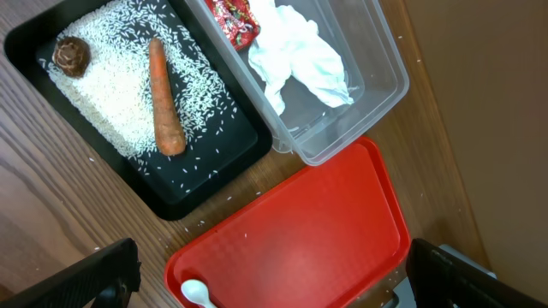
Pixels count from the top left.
distance from fingertips to the carrot stick at pixel 169,140 - 11.2 inches.
the white napkin at pixel 289,51 height off gripper centerline, wrist view - Up by 1.3 inches.
the black tray at pixel 244,144 distance from fingertips - 12.9 inches.
the white napkin at pixel 289,51 sideways distance from gripper - Right by 0.8 inches.
